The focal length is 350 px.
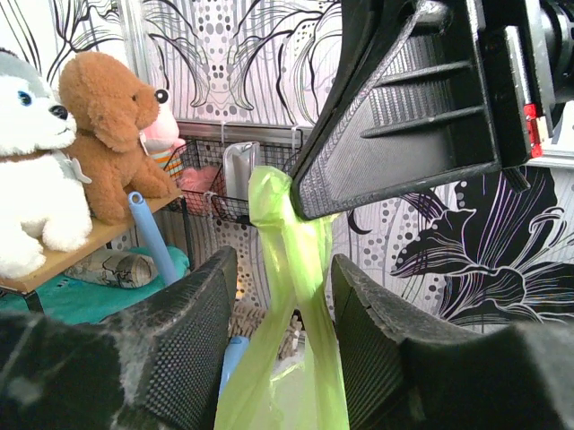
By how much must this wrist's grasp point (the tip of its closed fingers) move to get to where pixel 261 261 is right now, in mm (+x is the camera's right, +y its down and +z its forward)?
(-62, 86, 726)

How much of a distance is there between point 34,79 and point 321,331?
42.8 cm

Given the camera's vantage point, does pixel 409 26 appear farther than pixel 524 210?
No

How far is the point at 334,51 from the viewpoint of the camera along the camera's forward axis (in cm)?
60.6

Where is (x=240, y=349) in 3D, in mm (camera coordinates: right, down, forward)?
(-91, 255, 683)

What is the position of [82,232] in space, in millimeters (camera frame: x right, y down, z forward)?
(-260, 15, 438)

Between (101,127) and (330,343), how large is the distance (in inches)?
17.03

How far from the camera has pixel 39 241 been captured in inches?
16.66

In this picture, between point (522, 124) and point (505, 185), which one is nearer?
point (522, 124)

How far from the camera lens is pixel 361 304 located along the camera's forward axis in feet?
0.297

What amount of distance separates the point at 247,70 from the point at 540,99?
63.3 cm

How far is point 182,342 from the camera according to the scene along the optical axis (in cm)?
7.5

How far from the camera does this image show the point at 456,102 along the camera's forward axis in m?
0.124

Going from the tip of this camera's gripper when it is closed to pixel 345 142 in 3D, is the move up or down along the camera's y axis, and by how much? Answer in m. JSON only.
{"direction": "up", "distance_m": 0.041}

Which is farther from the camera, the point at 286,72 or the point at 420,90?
the point at 286,72

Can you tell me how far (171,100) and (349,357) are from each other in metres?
0.785

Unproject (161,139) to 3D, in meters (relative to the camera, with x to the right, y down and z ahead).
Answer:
(-0.241, -0.157, 0.669)

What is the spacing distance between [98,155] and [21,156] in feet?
0.337

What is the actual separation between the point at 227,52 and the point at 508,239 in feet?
2.099

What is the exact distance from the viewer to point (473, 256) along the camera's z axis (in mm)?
671

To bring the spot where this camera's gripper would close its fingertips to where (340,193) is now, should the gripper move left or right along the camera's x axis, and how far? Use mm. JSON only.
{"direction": "right", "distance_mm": 20}

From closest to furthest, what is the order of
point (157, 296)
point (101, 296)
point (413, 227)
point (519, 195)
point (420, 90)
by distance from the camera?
point (157, 296), point (420, 90), point (101, 296), point (519, 195), point (413, 227)

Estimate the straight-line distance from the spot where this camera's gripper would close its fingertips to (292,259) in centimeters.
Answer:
2.4

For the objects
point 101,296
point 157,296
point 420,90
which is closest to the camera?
point 157,296

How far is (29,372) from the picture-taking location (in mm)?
35

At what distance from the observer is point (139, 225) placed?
0.497 meters

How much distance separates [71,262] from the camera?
0.416 meters
